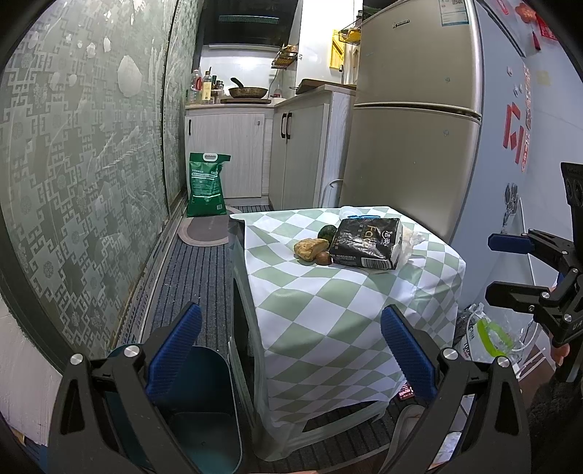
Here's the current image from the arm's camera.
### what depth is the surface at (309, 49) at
About 111.4 centimetres.

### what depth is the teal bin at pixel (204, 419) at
About 37.7 centimetres.

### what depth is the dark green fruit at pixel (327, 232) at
About 28.9 centimetres.

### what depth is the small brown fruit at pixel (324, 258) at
About 25.1 centimetres.

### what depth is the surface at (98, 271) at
About 38.3 centimetres.

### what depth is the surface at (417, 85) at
About 30.6 centimetres.

